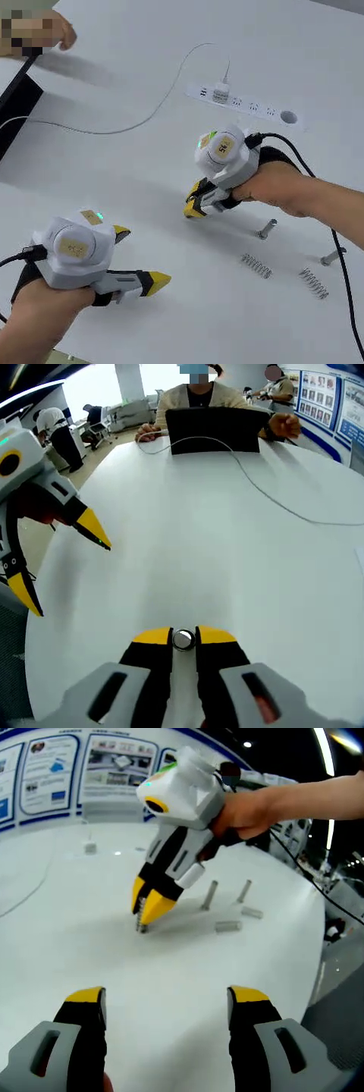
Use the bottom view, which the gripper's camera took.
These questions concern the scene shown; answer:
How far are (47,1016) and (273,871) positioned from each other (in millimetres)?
1076

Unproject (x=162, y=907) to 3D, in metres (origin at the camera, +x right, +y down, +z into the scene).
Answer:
(-0.022, -0.002, 0.183)

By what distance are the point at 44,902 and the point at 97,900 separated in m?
0.103

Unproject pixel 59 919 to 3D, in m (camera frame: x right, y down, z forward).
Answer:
(-0.183, 0.013, 0.188)

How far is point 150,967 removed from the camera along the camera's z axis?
180 mm

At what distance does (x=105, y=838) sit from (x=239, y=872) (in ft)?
1.736

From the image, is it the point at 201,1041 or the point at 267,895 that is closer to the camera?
the point at 201,1041

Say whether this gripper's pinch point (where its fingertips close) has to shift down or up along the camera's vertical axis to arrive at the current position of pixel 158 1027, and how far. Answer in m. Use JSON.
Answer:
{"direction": "down", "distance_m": 0.053}

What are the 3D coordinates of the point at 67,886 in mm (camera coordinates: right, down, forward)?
(-222, -49, 253)

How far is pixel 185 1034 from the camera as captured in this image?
126mm

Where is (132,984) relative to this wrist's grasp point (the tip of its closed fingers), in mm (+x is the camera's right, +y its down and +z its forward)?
(-43, 21, 42)

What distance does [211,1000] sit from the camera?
0.164 m

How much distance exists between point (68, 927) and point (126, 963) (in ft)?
0.336

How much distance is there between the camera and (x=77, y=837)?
0.506 metres

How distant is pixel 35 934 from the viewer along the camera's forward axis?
0.503 feet

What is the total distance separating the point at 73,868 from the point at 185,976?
0.340 metres

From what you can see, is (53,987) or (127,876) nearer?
(53,987)

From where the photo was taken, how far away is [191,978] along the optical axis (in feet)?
0.599

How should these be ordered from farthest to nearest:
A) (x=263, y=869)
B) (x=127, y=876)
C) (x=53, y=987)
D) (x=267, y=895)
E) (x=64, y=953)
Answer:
(x=263, y=869) → (x=267, y=895) → (x=127, y=876) → (x=64, y=953) → (x=53, y=987)

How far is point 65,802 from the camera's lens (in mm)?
1198

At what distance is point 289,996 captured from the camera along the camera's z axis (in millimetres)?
187

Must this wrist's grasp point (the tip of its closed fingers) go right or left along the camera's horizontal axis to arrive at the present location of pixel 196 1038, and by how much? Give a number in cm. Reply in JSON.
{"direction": "right", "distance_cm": 2.8}

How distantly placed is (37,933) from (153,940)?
172 mm

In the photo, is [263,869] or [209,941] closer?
[209,941]

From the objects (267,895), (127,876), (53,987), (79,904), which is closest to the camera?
(53,987)

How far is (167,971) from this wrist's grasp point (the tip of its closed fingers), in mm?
70

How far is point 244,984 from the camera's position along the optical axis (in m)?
0.193
